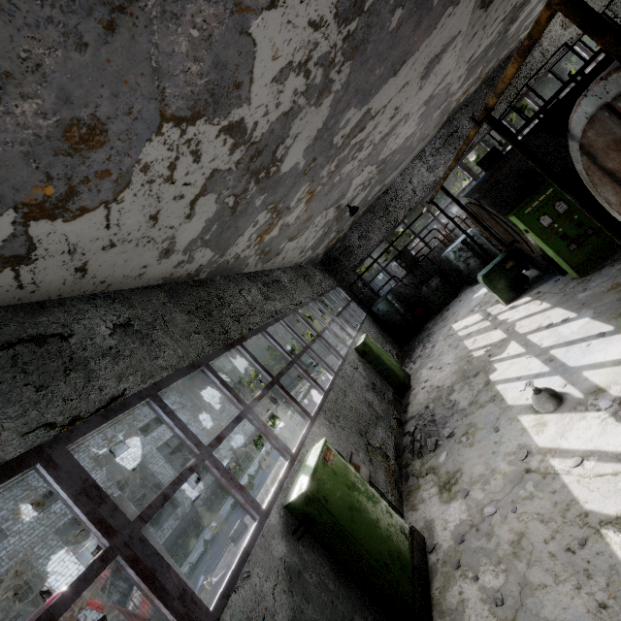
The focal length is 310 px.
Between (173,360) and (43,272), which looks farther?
(173,360)

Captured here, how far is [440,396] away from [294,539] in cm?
650

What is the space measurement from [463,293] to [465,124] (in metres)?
8.69

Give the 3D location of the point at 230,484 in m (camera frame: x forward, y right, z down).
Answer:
(4.27, -1.10, 2.40)

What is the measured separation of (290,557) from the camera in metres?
4.07

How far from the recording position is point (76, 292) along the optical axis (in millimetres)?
4656

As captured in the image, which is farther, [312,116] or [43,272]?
[312,116]

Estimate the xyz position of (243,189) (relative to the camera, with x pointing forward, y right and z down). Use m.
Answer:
(6.02, -1.31, -2.34)

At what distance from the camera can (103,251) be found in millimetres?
4438

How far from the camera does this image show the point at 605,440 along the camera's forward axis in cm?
438

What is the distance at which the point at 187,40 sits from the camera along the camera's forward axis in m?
3.10

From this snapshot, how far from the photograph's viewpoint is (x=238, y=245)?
7844mm

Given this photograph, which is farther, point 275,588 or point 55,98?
point 275,588

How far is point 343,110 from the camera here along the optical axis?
6660 mm

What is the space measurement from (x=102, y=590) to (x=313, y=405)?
18.2 m

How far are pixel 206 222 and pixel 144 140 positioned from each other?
7.74 ft

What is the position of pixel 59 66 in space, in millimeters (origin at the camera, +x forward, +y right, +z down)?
(2494, -2015, -1960)

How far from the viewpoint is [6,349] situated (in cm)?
351

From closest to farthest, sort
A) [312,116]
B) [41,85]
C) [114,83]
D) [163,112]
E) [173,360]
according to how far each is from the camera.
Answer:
[41,85], [114,83], [163,112], [173,360], [312,116]

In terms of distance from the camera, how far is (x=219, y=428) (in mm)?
35562

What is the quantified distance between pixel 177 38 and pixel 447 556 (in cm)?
760

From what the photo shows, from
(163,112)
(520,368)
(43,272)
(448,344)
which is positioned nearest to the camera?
(163,112)

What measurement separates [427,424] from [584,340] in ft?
12.9
